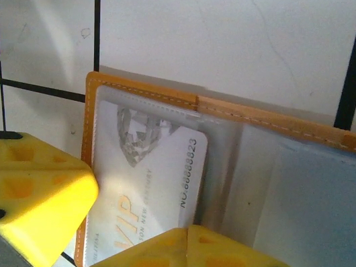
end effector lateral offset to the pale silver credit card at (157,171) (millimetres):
left: 11
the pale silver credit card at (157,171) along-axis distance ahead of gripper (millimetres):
15
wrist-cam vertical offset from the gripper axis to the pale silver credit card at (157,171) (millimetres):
up: 20
